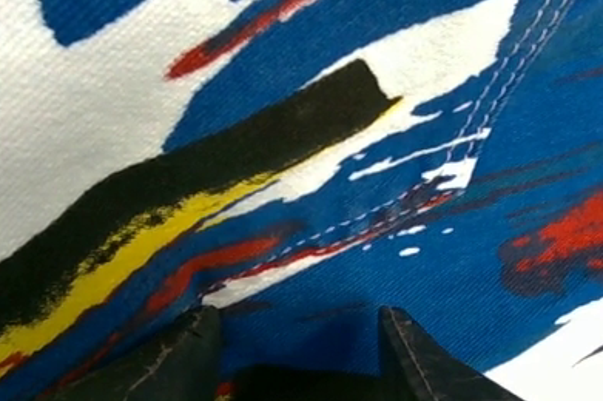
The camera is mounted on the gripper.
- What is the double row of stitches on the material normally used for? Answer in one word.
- Joining
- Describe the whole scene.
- A woven cloth with a bold, paint-like pattern in blue, white, black, yellow and red fills the view. Lines of pale stitching run down from the top right and turn toward the lower left. Two dark gripper fingers reach in from the bottom edge.
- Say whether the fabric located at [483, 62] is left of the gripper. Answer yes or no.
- No
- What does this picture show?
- It shows a close-up of blue, white, black, yellow and red patterned fabric with stitched seams, with two dark gripper fingers at the bottom edge.
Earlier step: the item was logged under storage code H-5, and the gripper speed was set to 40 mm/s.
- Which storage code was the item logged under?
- Storage code H-5
